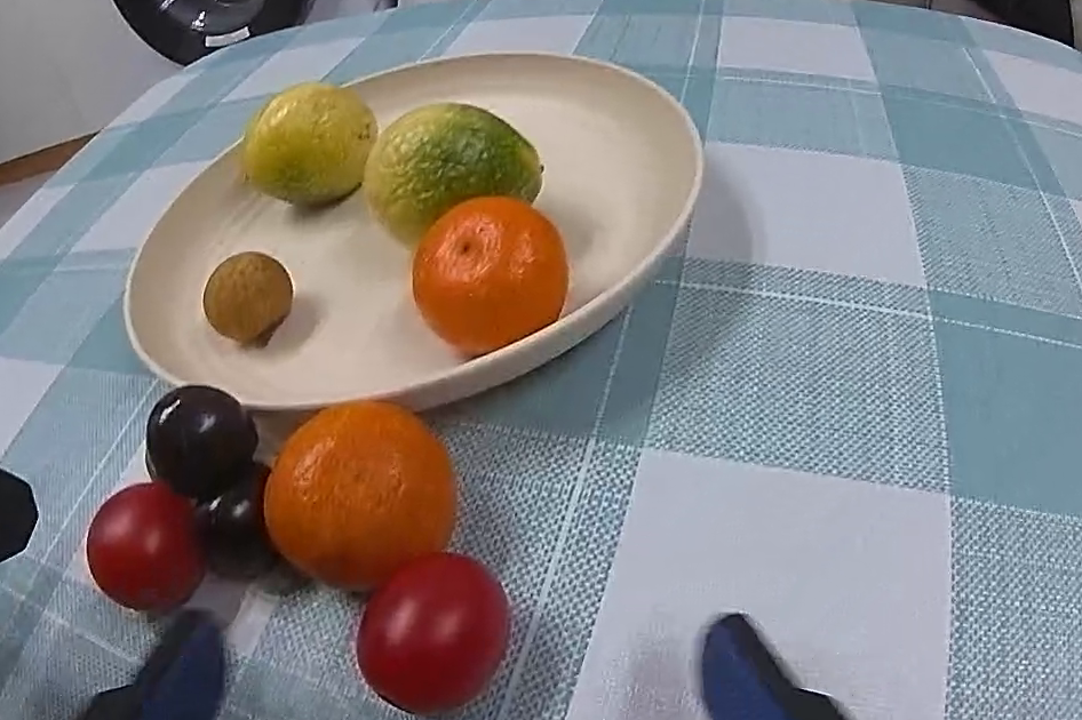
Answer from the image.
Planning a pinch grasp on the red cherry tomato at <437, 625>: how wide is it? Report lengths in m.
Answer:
approximately 0.03 m
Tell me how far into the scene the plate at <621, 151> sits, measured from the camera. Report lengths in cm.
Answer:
approximately 23 cm
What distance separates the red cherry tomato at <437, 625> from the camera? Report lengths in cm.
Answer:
approximately 12 cm
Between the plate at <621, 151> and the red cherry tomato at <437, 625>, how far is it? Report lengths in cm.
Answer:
approximately 18 cm
